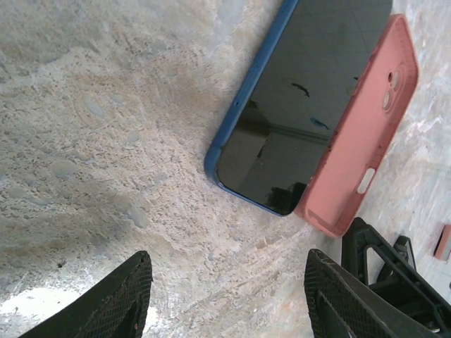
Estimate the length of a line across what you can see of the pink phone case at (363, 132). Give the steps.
True size ≈ 15.1 cm
Opposite edges: (317, 227), (411, 38)
Size in pixels = √((411 − 317)² + (227 − 38)²) = 211 px
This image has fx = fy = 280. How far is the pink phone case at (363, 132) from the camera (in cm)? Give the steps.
Depth = focal length × true size / size in pixels = 280 × 15.1 / 211 = 20.0 cm
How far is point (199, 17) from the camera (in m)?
0.099
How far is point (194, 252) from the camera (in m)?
0.128
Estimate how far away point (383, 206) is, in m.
0.283
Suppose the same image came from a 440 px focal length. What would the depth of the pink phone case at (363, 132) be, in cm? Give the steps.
Depth = focal length × true size / size in pixels = 440 × 15.1 / 211 = 31.5 cm
